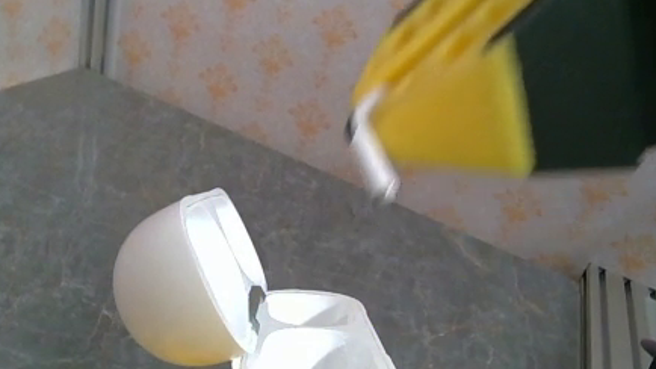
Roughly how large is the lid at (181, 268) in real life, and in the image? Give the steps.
Physical span ≈ 1.9 cm
Edge pixels: (158, 212), (220, 361)
Span in pixels = √((220 − 158)² + (361 − 212)²) = 161 px
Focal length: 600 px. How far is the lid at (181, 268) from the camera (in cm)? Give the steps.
Depth = focal length × physical span / span in pixels = 600 × 1.9 / 161 = 7.1 cm
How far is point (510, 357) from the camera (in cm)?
52.4
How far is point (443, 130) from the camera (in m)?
0.147
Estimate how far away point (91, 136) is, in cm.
67.3
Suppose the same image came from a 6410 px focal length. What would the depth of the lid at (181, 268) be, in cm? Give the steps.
Depth = focal length × physical span / span in pixels = 6410 × 1.9 / 161 = 75.6 cm
